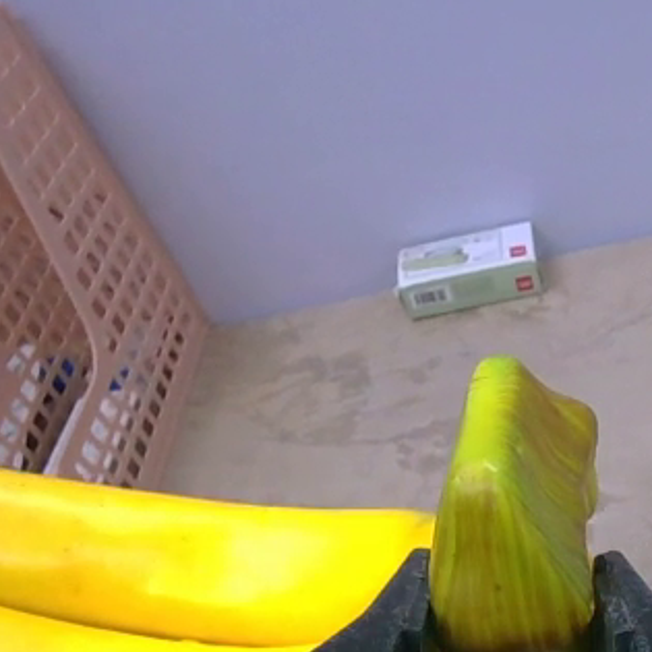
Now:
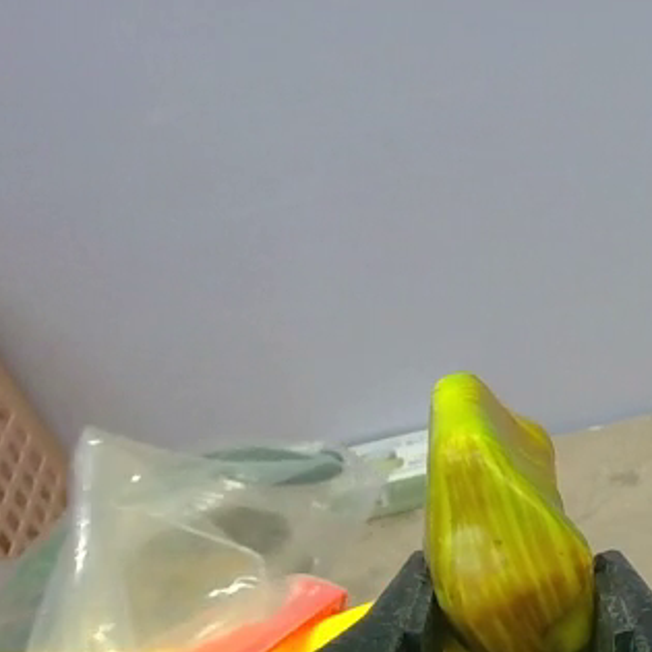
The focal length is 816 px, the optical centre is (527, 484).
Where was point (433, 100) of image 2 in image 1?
out of view
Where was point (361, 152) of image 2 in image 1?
out of view
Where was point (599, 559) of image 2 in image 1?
on the gripper
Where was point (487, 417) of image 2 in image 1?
moved
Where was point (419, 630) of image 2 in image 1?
on the gripper
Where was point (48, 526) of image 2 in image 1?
[142, 303]
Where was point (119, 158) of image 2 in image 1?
out of view
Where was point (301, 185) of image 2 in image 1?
out of view
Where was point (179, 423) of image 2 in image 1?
[260, 213]
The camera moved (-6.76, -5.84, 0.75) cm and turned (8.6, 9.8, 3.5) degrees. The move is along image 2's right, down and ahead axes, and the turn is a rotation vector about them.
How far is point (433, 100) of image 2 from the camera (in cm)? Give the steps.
Match in image 1: out of view, so can't triangulate
Estimated depth ~ 50.9 cm
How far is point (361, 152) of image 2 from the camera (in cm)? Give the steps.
Match in image 1: out of view, so can't triangulate
Estimated depth ~ 52.1 cm
